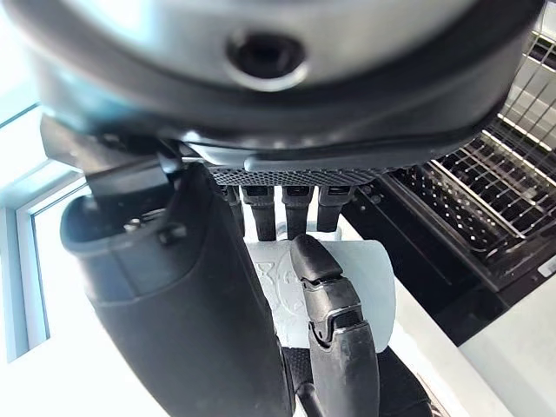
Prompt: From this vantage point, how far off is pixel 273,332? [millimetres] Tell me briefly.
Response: Seen from the camera, pixel 273,332 lies at a depth of 87 millimetres.

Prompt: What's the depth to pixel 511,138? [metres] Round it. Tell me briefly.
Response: Pixel 511,138 lies at roughly 0.46 metres from the camera.

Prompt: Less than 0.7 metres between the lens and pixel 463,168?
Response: Yes

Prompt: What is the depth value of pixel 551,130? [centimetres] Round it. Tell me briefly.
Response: From the viewpoint of this photo, pixel 551,130 is 44 centimetres away.

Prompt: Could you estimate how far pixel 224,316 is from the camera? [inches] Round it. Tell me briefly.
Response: Pixel 224,316 lies at roughly 3 inches from the camera.

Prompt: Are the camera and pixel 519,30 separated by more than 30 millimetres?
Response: Yes

